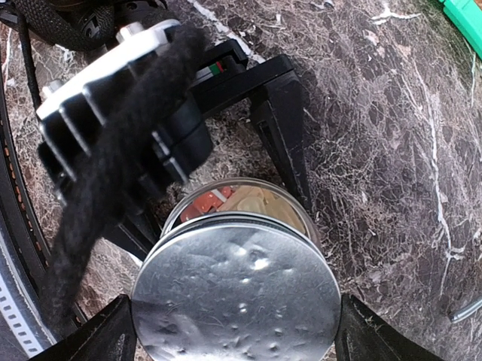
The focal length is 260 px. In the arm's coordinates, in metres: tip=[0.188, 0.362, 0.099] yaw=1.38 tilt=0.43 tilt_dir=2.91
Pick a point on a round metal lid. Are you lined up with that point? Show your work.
Round metal lid: at (233, 289)
Spot straight below the gripper: (234, 311)
Error right in the image ≈ 0.000 m
Error up in the image ≈ 0.014 m
Image right, in the arm's axes = (cos(yaw), sin(yaw)) = (cos(1.38), sin(1.38)) = (0.190, 0.982)
Image up, in the arm's axes = (-sin(yaw), cos(yaw)) = (-0.982, 0.190)
Move = error right · image right + error up · image up = 0.000 · (0.190, 0.982) + 0.014 · (-0.982, 0.190) = (-0.014, 0.003) m
Goal = tip + move = (0.188, 0.362) + (-0.014, 0.003) = (0.174, 0.365) m
Length of the move = √((-0.014)² + 0.003²) = 0.014 m
Lined up (within 0.02 m)? 0.014 < 0.02, so yes
